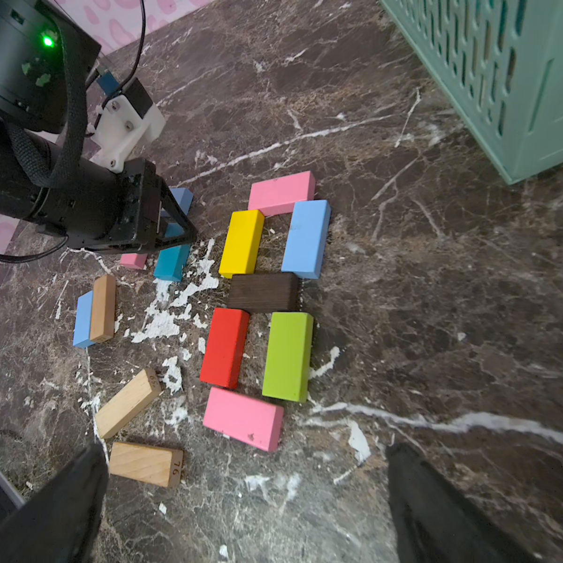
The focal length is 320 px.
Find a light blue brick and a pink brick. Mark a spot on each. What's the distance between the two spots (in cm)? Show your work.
Light blue brick: pixel (302, 261), depth ≈ 25.4 cm
Pink brick: pixel (243, 417), depth ≈ 23.7 cm
Offset in the image plane ≈ 12.0 cm
Depth offset = 25.4 - 23.7 = 1.7 cm
Total distance = sqrt(offset in the image plane^2 + depth offset^2) = sqrt(12.0^2 + 1.7^2) = 12.1 cm
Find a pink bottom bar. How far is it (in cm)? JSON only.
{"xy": [136, 262], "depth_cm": 37.1}
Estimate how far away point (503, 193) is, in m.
0.209
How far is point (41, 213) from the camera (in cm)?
21.8
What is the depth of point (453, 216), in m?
0.220
